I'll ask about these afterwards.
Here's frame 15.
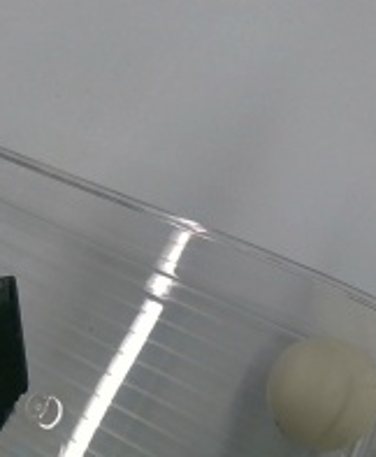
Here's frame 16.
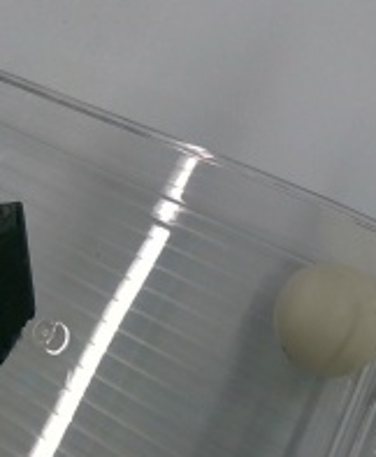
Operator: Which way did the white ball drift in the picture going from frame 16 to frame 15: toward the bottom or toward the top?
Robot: Toward the bottom.
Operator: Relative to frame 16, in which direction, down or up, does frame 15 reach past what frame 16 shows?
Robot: Up.
